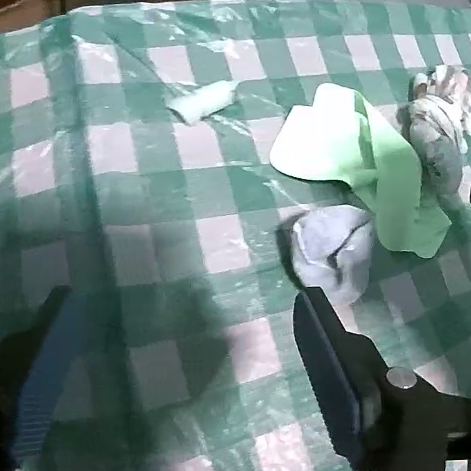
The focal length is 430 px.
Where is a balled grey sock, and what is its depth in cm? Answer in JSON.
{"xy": [330, 253], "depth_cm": 23.5}
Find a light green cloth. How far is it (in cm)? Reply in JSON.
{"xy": [379, 166], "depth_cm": 29.1}
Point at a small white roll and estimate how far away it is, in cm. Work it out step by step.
Location: (205, 100)
Edges: (174, 115), (238, 86)
Size in the image = sqrt((238 - 174)**2 + (115 - 86)**2) = 70 px
True size ~ 4.9 cm
Distance from the camera = focal length * true size / size in the image = 430 * 4.9 / 70 = 30.1 cm
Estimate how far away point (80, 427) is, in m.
0.200
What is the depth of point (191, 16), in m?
0.316
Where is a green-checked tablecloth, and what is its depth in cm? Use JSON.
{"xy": [160, 159], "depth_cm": 27.1}
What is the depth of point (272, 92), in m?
0.313
